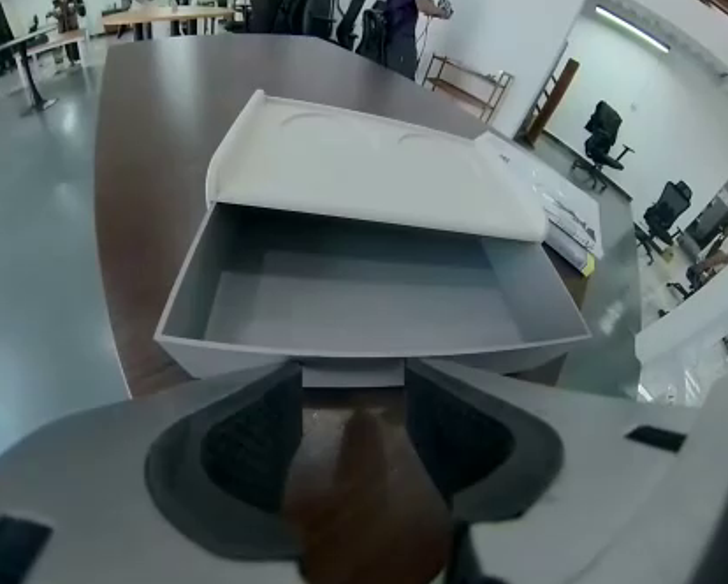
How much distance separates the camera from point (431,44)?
approx. 1865 millimeters
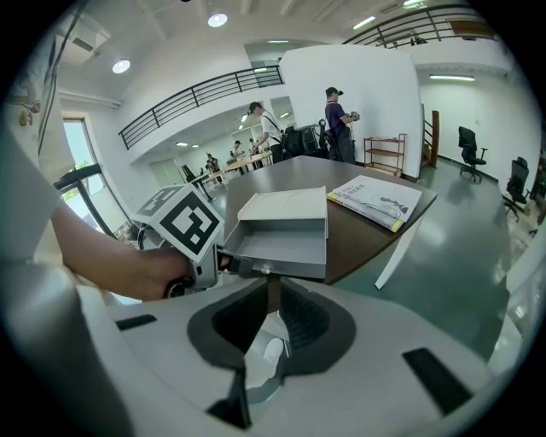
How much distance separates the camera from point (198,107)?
approx. 2905 millimeters
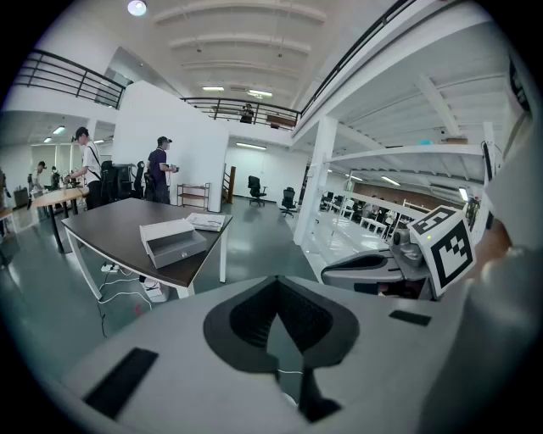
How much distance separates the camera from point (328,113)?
approx. 1680 millimeters
